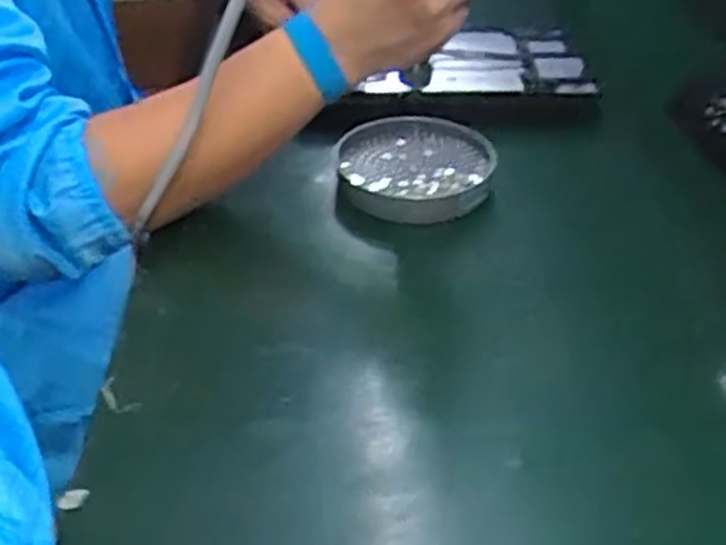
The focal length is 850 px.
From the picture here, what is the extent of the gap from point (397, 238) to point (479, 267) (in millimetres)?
60

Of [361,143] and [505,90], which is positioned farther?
[505,90]

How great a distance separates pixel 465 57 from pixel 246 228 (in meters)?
0.292

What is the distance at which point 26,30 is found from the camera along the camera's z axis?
0.555 m

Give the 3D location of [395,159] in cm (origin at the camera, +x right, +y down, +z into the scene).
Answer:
(2.5, -8.7, 65.2)

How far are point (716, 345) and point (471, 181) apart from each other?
0.209 m

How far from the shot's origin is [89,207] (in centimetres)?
53.0

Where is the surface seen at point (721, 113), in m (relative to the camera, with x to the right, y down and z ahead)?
(0.311, -0.138, 0.735)

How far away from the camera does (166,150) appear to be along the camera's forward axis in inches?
21.00

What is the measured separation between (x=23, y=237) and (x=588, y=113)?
475 millimetres

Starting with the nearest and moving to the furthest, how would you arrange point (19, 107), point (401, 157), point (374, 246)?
point (19, 107)
point (374, 246)
point (401, 157)

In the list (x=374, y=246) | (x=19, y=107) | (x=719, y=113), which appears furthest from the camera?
(x=719, y=113)

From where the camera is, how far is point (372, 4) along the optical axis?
544 mm

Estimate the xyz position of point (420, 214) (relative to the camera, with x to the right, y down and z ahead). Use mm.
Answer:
(40, -41, 600)

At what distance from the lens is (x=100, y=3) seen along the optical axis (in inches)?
28.96

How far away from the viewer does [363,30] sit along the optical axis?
0.561 m

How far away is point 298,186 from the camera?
2.107ft

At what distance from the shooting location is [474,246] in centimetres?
59.6

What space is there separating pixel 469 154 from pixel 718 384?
0.853 ft

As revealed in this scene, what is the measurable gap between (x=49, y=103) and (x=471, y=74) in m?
0.365

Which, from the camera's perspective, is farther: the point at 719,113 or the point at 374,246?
the point at 719,113

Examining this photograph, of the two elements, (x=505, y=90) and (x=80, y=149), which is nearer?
(x=80, y=149)

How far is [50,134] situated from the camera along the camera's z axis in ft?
1.709
